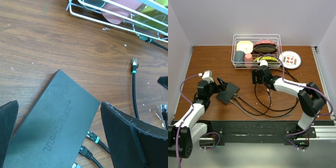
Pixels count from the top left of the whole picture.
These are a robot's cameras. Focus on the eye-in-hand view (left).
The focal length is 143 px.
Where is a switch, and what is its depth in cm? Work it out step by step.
Position in the image: (57, 127)
Edge pixels: (25, 115), (82, 142)
Span in pixels = sqrt((82 - 25)^2 + (142 - 115)^2) = 63 px
True span: about 10.0 cm
Distance from the camera = focal length * true span / span in pixels = 143 * 10.0 / 63 = 22.7 cm
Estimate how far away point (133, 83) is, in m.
0.345
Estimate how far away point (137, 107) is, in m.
0.342
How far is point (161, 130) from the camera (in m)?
0.079
